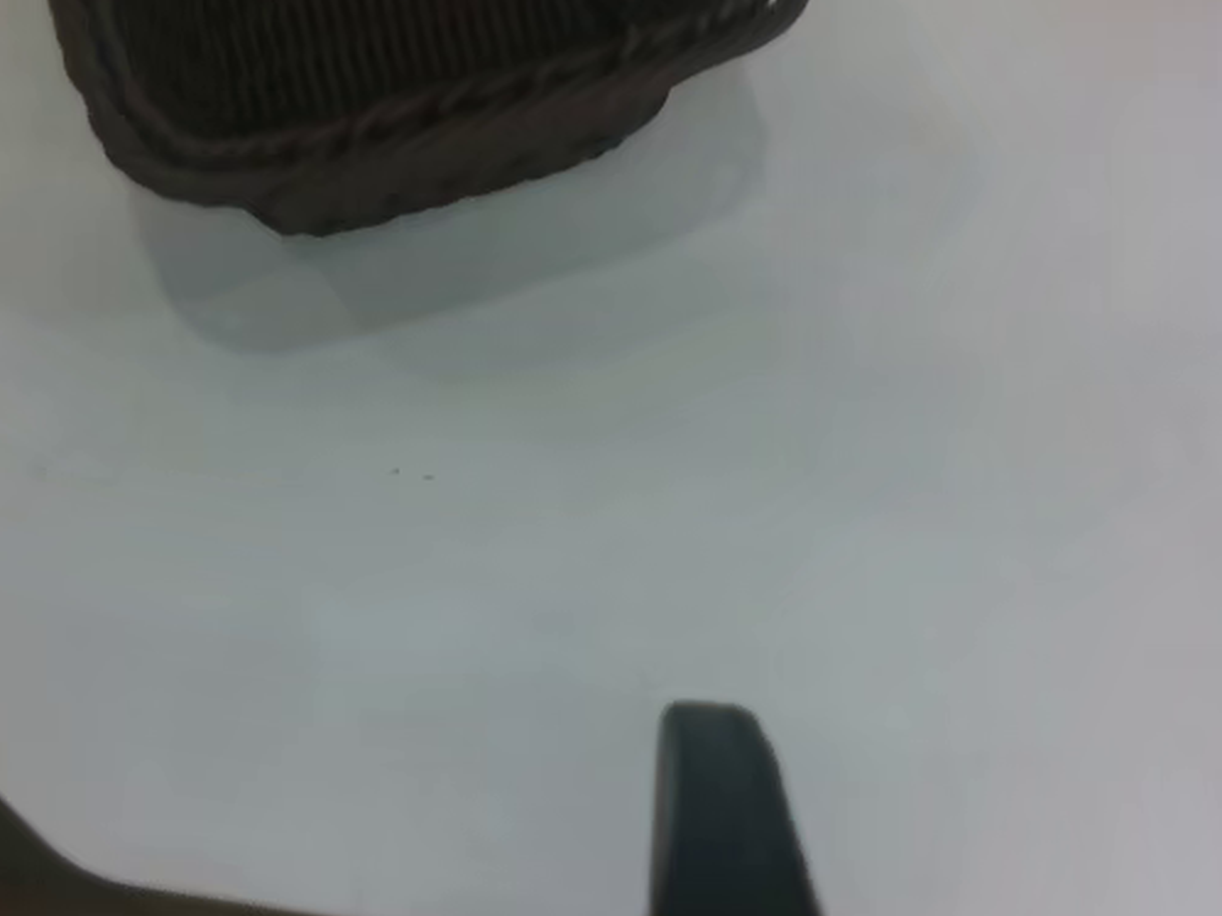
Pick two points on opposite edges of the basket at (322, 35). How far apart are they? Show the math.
Physical size ≈ 18.4 cm
Edges: (59, 37), (772, 37)
Apparent size = 772 - 59 = 713 px
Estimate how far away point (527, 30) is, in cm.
50.5
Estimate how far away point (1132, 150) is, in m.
0.497
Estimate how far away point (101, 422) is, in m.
0.457
